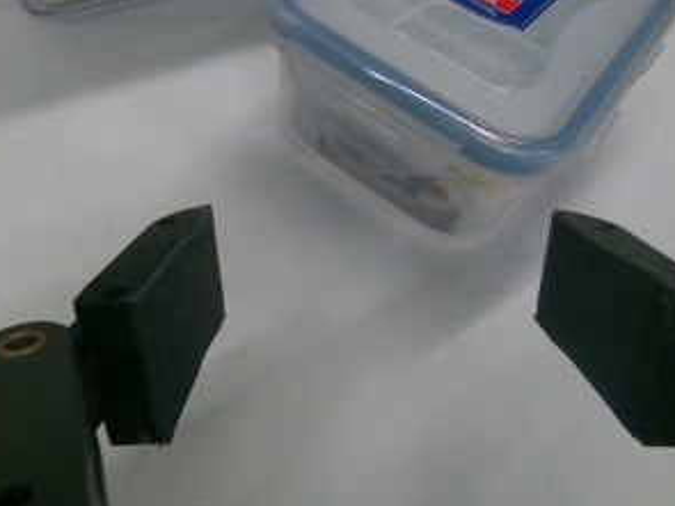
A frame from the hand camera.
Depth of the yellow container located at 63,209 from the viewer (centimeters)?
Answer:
yellow container not found
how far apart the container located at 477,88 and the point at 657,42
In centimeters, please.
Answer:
7.1
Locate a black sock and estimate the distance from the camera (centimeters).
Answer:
no black sock in this image
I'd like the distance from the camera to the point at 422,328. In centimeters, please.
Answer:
14.0
